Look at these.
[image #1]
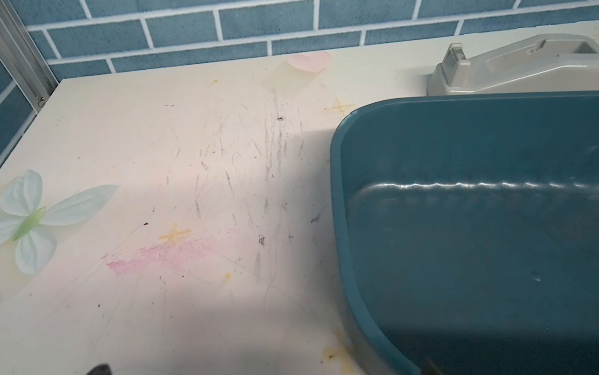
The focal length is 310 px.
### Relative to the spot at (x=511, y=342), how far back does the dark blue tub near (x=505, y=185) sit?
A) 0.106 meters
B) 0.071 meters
B)

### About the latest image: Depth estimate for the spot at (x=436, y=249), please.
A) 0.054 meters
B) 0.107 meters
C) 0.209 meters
C)

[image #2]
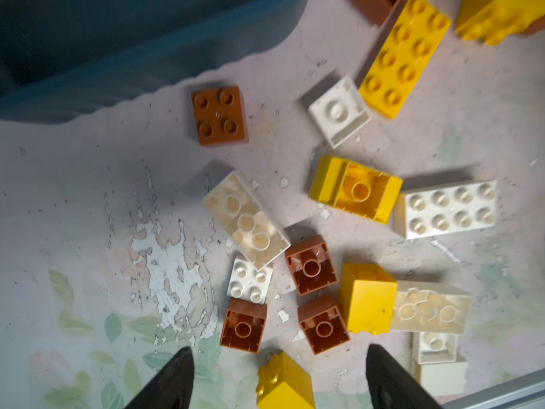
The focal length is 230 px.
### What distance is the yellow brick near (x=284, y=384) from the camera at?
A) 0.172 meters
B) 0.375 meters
A)

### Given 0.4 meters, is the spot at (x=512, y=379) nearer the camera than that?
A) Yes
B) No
A)

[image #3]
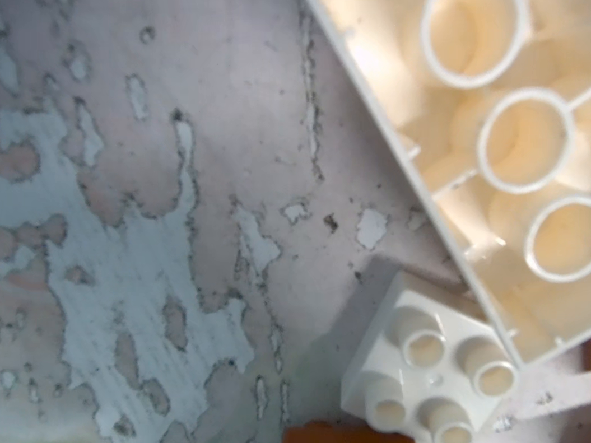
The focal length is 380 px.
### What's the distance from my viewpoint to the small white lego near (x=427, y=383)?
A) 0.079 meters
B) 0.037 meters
A)

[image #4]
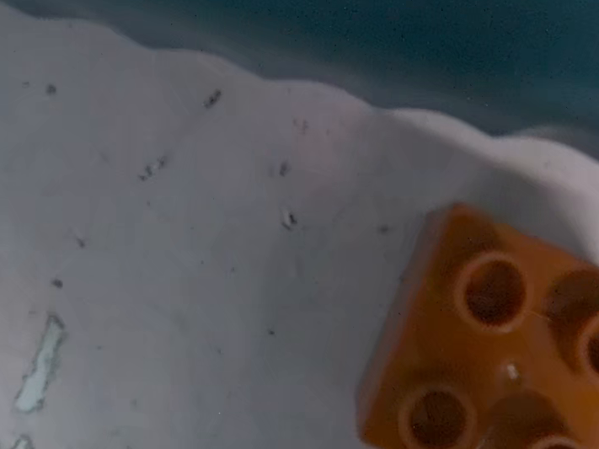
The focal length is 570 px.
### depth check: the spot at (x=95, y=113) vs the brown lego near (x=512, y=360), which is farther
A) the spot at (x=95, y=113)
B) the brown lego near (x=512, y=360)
A)

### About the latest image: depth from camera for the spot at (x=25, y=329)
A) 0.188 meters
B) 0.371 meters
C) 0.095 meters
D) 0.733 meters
C)

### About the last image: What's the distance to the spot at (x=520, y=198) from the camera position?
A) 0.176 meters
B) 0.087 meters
B)

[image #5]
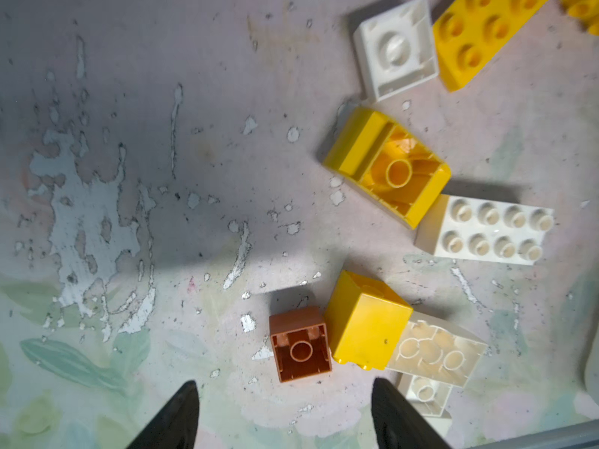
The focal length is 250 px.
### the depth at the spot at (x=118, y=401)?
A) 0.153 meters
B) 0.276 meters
A)

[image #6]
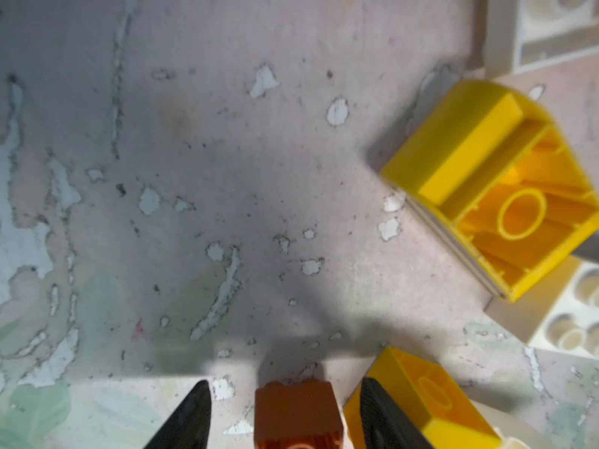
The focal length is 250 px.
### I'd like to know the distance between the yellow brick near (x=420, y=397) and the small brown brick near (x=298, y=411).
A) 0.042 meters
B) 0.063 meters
A)

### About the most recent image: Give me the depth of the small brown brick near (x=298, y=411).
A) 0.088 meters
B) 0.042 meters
A)

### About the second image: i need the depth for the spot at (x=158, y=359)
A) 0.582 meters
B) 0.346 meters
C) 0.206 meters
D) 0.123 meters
C)

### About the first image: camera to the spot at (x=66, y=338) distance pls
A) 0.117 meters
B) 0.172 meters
B)

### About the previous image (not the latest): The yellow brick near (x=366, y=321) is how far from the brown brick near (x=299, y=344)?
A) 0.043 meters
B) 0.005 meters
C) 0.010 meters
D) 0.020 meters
A)

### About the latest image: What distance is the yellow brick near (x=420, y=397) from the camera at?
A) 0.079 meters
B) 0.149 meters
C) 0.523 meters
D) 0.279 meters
A)

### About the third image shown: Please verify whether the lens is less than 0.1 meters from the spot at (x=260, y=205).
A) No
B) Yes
B)

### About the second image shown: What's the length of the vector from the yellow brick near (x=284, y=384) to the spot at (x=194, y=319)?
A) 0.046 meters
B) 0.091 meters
B)

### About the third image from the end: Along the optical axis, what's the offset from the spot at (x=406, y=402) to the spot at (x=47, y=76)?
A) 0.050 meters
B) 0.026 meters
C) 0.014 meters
B)

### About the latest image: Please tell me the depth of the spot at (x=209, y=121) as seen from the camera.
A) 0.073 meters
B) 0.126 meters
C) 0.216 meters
A)

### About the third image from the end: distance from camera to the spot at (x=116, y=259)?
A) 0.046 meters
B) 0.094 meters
B)

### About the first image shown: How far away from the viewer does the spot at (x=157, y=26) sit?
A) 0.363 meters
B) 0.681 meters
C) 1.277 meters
A)

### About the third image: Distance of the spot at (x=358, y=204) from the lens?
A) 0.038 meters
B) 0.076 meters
B)

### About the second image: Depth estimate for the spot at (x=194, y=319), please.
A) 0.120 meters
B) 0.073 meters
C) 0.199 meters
C)

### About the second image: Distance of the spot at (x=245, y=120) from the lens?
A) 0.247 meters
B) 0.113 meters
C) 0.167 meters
C)

